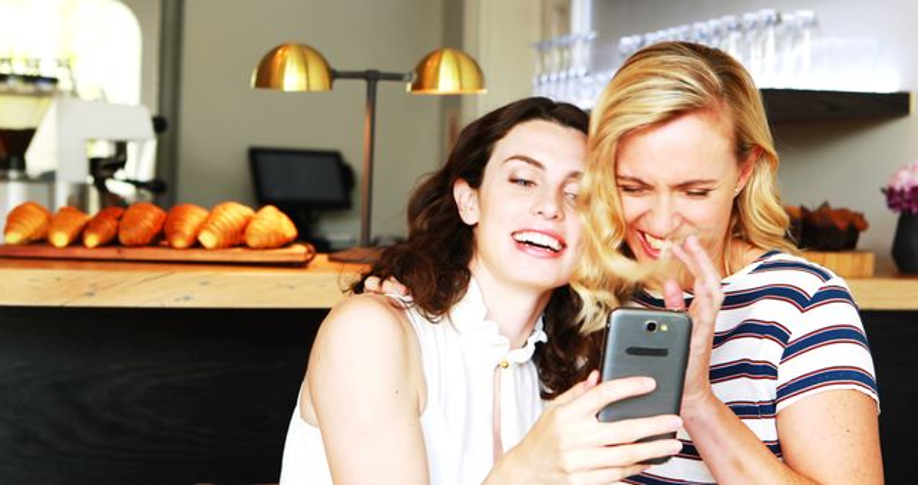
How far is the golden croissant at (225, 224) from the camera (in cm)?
261.7
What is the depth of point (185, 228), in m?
2.60
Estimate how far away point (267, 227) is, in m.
2.66
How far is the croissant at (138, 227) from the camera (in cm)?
263.1
